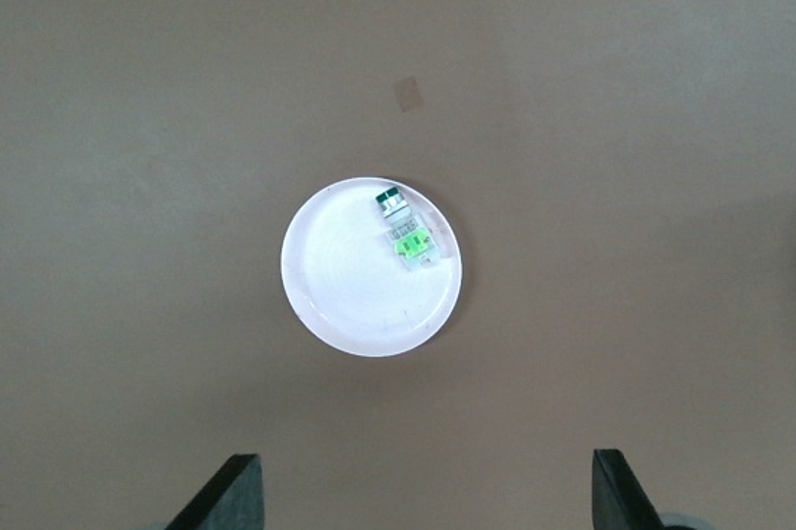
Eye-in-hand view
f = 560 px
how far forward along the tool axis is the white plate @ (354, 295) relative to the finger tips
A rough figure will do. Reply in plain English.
Only counting the approach direction, the white plate is forward of the fingertip plane by 420 millimeters.
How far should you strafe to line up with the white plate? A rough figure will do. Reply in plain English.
In the left-right direction, the white plate is displaced from the claw by 107 millimeters left.
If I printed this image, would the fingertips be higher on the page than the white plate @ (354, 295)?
No.
